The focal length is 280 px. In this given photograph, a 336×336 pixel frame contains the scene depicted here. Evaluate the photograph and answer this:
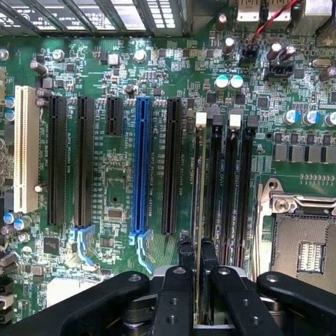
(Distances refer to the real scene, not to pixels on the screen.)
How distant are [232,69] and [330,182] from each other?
0.321ft

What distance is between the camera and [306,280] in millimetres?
179

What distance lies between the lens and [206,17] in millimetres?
182

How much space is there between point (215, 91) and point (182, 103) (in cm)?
2.3

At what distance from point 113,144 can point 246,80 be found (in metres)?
0.099

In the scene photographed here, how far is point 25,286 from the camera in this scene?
8.14 inches

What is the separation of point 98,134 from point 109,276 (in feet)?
0.336

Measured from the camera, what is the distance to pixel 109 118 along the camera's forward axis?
185mm

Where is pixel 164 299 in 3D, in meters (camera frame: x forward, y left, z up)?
(0.086, 0.001, -0.042)

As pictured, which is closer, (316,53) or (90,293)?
(90,293)

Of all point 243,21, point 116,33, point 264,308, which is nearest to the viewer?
point 264,308

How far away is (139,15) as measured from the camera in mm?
157

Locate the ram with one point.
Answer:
[199,182]

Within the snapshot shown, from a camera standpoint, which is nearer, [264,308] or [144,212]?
[264,308]

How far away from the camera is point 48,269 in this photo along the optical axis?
20.3cm

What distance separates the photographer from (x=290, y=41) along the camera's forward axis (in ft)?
0.573

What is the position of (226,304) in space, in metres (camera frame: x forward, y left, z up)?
(0.086, -0.019, -0.044)

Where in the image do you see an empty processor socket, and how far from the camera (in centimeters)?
(310, 238), 17.7 centimeters

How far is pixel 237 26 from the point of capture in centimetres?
17.1
